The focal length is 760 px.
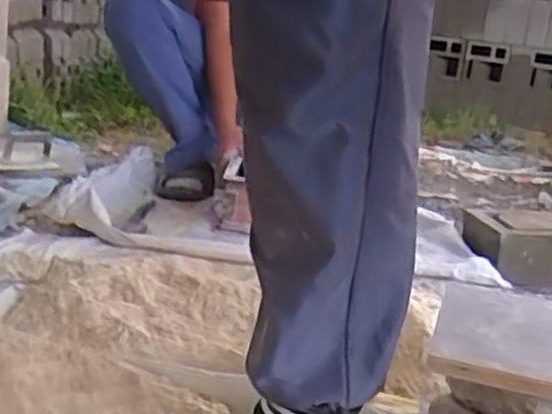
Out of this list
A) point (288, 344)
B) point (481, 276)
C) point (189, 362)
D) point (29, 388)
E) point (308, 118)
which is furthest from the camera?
point (481, 276)

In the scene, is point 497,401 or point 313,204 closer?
point 313,204

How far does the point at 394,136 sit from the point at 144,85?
115.3cm

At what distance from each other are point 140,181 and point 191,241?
42.6 cm

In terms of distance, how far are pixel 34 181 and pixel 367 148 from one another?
4.131 feet

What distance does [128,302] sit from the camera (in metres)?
1.06

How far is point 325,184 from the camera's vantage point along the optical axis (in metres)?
0.54

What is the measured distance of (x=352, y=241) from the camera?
0.58 m

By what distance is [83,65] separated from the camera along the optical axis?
272.4cm

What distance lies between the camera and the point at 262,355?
60.0 cm

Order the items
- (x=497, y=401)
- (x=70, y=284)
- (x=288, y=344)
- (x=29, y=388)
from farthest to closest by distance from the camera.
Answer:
1. (x=70, y=284)
2. (x=29, y=388)
3. (x=497, y=401)
4. (x=288, y=344)

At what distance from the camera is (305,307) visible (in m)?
0.58

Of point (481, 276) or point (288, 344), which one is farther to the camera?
point (481, 276)

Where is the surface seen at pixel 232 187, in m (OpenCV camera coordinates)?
(-0.083, -0.037, 1.454)

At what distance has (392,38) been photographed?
1.781 feet

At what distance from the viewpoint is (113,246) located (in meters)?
1.30

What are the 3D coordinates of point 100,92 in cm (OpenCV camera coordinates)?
(-63.1, -41.2, 273.5)

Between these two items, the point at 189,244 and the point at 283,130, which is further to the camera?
the point at 189,244

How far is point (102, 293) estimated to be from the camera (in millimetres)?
1093

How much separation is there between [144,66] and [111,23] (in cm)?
12.2

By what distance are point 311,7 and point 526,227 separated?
1.03 meters

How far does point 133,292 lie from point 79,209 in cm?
30.3

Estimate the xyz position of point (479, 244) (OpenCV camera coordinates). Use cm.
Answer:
(38.2, 7.0, 142.6)
